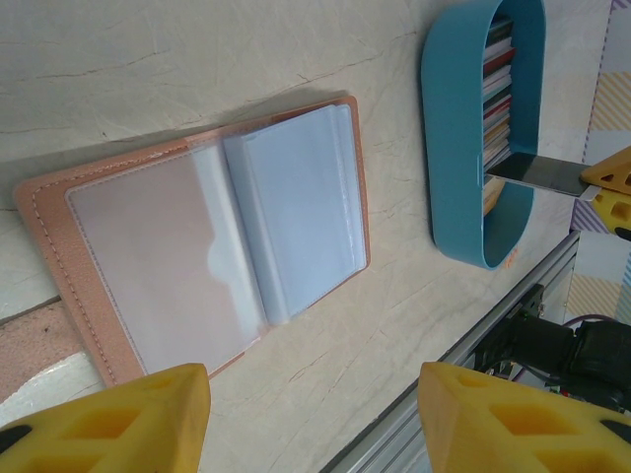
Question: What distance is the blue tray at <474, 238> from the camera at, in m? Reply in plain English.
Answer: 0.270 m from the camera.

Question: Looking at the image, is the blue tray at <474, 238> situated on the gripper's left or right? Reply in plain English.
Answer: That's right.

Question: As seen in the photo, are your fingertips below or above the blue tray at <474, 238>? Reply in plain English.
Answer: The fingertips appear below the blue tray at <474, 238> in the photo.

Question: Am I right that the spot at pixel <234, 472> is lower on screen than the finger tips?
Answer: Yes.

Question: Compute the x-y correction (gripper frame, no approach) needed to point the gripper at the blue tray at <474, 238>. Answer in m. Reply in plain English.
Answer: Go 0.115 m right and 0.047 m down.

